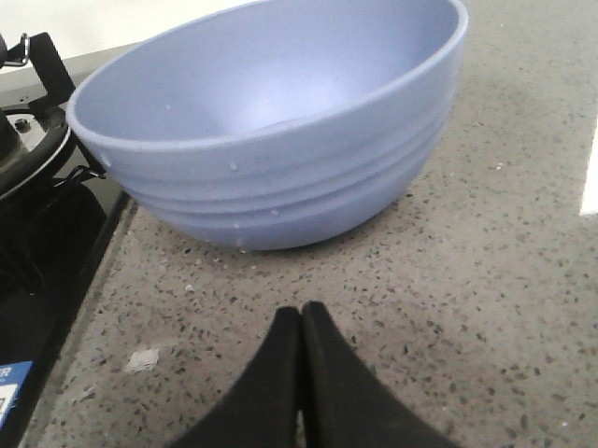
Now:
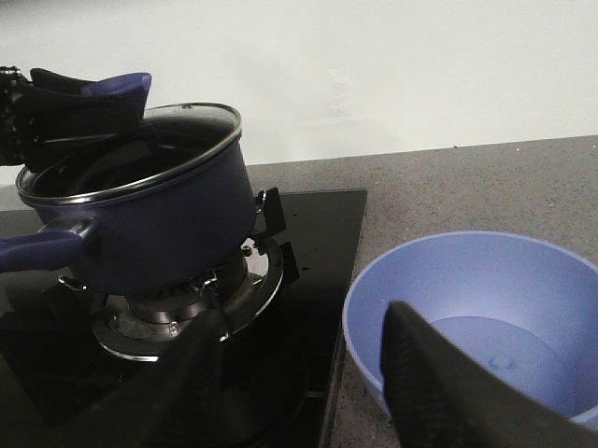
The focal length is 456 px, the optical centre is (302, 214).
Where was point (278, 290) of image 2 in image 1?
[62, 153]
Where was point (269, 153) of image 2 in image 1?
[74, 39]
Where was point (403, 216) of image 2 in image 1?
hidden
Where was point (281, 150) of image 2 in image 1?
[88, 34]
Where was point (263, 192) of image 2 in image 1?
[24, 39]
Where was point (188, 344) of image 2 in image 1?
on the gripper
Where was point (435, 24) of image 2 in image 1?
out of view
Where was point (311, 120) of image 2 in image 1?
out of view
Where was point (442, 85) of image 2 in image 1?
out of view
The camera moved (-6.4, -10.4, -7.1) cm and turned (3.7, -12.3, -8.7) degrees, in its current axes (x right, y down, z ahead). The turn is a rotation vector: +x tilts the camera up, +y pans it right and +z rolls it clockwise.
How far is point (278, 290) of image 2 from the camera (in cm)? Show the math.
Same point in image 1: (62, 153)
Lens distortion: small
With the camera's turn undone = (62, 153) rotated by (-3.7, 12.3, 8.7) degrees = (185, 161)
Parallax in y = 161 - 290 = -129 px
Pixels from centre = 161 - 214 = -53 px
Depth = (focal length * move down - pixels from centre * move ahead) / parallax = (456 * (-10.4) - (-53) * (-7.1)) / (-129) = (-4742.4 - 376.3) / (-129) = -5118.7 / (-129) = 39.7 cm
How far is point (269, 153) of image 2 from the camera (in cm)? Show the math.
Same point in image 1: (74, 39)
Lens distortion: small
With the camera's turn undone = (74, 39) rotated by (-3.7, 12.3, 8.7) degrees = (213, 61)
Parallax in y = 61 - 153 = -92 px
Pixels from centre = 61 - 214 = -153 px
Depth = (focal length * move down - pixels from centre * move ahead) / parallax = (456 * (-10.4) - (-153) * (-7.1)) / (-92) = (-4742.4 - 1086.3) / (-92) = -5828.7 / (-92) = 63.4 cm
